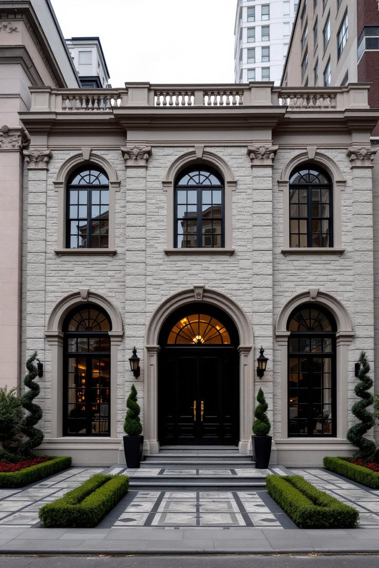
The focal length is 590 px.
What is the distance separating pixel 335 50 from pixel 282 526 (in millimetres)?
24174

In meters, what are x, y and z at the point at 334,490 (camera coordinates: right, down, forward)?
(3.52, 5.01, 14.40)

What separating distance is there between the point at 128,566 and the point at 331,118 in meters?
15.1

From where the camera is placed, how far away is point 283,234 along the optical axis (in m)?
19.2

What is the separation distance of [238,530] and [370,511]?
3.21 m

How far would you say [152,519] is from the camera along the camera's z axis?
465 inches

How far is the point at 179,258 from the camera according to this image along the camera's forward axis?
62.2 feet

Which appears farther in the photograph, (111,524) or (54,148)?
(54,148)

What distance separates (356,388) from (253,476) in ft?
14.6

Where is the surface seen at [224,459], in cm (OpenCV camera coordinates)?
(105, 522, 1772)

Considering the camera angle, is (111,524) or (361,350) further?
(361,350)

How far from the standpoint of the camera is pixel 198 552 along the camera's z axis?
9.76m

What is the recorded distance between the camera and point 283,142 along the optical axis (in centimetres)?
1961

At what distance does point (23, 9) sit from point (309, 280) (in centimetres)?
1328

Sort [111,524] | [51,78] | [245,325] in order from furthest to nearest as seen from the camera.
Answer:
[51,78], [245,325], [111,524]

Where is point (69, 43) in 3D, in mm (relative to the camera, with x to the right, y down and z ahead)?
(-10598, -21216, 52375)

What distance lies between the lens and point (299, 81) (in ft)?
128

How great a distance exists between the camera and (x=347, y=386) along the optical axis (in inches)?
730

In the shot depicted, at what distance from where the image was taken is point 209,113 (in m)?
19.1

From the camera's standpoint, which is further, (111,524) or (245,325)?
(245,325)

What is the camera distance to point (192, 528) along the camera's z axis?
36.6ft

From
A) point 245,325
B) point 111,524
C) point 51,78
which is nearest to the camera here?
point 111,524

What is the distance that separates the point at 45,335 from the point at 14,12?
11.1 meters
